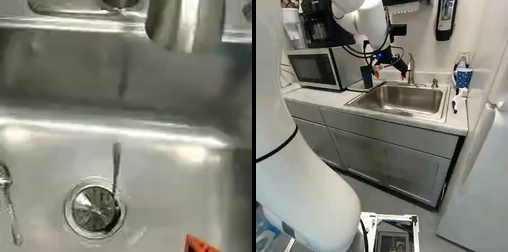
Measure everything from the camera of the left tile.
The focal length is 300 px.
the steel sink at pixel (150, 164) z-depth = 48.2 centimeters
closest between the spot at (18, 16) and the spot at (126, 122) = the spot at (18, 16)
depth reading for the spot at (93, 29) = 44.1 centimeters
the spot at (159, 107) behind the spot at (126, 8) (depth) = 9.6 centimeters
